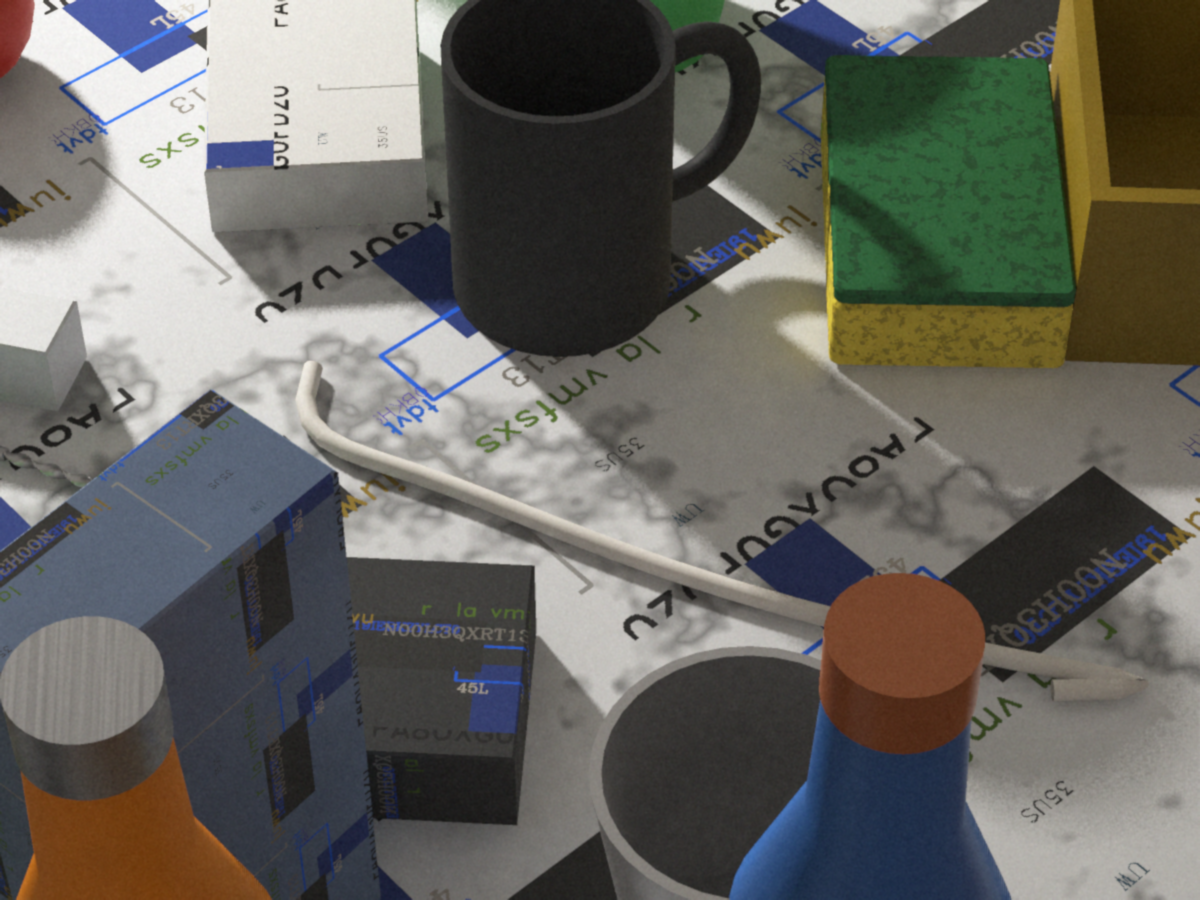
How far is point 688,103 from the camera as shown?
1003 millimetres

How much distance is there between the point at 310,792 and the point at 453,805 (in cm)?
7.9

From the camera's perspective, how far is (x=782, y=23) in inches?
40.64

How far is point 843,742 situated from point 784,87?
1.601 ft

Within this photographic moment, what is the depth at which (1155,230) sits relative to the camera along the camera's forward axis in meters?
0.88

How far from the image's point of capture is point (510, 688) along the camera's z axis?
0.79m

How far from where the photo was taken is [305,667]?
69.0 centimetres

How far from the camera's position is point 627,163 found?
2.856 feet

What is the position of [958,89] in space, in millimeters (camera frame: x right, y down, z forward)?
(117, -117, 956)

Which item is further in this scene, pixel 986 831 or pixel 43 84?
pixel 43 84

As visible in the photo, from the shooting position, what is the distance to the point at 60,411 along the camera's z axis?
0.91 metres

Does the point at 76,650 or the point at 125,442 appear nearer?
the point at 76,650

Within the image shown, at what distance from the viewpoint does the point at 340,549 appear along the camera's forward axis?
2.219 feet

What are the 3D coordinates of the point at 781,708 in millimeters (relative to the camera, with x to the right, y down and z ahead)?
(46, 65, 744)

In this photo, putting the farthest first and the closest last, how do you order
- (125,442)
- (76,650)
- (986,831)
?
(125,442) → (986,831) → (76,650)

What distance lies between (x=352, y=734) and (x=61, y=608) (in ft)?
0.38

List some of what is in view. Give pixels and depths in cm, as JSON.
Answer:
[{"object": "box", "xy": [313, 114], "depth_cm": 95.8}, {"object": "mug", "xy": [578, 182], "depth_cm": 86.8}]

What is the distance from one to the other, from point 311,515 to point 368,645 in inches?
5.88
